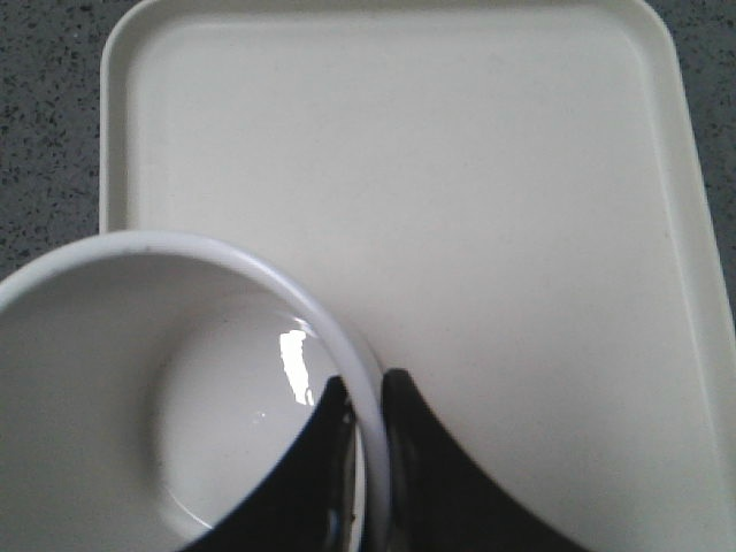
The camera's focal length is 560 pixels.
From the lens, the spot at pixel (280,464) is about 8 cm away.
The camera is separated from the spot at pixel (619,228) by 22 cm.
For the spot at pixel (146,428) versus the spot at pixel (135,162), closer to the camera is the spot at pixel (146,428).
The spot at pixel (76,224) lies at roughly 21 cm from the camera.
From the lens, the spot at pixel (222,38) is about 22 cm away.
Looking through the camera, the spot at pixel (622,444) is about 20 cm away.
